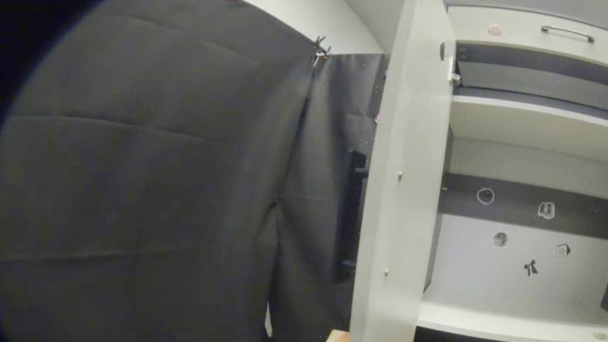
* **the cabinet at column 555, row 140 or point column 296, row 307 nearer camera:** cabinet at column 555, row 140
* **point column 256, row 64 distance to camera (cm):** 107.1
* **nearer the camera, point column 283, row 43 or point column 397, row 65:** point column 397, row 65
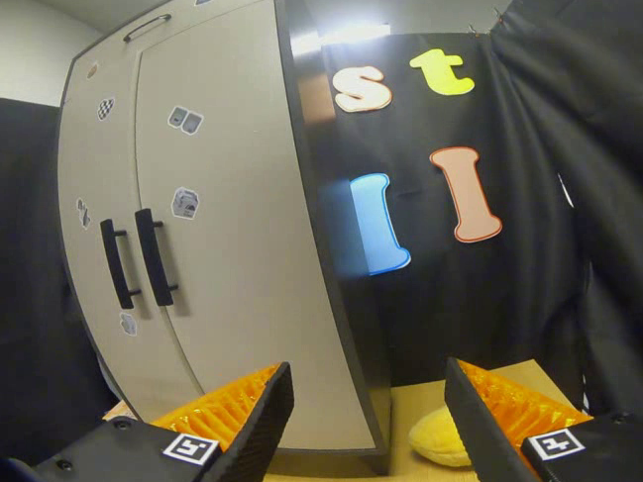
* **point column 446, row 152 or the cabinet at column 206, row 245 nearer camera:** cabinet at column 206, row 245
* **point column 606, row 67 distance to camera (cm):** 38.3
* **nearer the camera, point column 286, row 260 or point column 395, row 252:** point column 286, row 260
